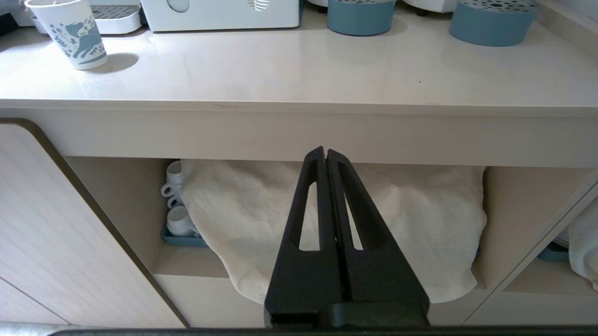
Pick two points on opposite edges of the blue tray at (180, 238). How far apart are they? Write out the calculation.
True span: about 11.1 cm
Endpoints: (161, 232), (202, 246)
Span in pixels = sqrt((202 - 161)^2 + (246 - 232)^2) = 43 px
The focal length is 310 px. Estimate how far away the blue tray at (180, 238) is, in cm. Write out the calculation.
Depth = focal length * true span / span in pixels = 310 * 11.1 / 43 = 80.0 cm
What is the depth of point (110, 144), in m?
0.46
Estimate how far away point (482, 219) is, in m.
0.68
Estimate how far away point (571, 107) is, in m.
0.36
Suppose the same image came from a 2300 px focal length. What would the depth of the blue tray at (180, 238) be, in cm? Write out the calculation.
Depth = focal length * true span / span in pixels = 2300 * 11.1 / 43 = 593.7 cm
